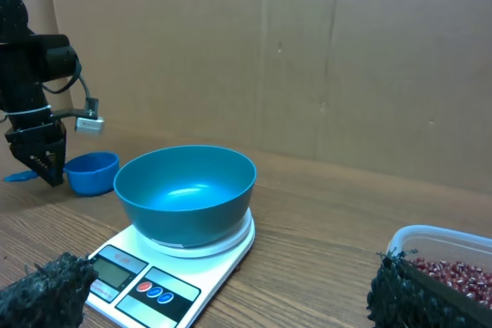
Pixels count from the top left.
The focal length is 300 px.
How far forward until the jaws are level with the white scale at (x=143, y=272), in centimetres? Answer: Estimated 16.9 cm.
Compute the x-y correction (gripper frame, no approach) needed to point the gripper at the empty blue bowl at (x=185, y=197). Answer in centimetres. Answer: Move 7.3 cm to the left and 14.9 cm down.
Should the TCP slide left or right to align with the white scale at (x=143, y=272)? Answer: Left, as far as I can tell.
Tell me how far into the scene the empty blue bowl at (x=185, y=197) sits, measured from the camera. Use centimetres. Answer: 42.2 cm from the camera.
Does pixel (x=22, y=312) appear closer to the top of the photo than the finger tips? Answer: No.
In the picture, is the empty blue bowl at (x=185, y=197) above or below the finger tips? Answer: In the picture, the empty blue bowl at (x=185, y=197) is above the finger tips.
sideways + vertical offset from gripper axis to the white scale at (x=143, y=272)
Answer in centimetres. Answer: Aligning the claw with the white scale at (x=143, y=272) in the gripper's own frame takes 10.1 cm to the left and 17.1 cm down.
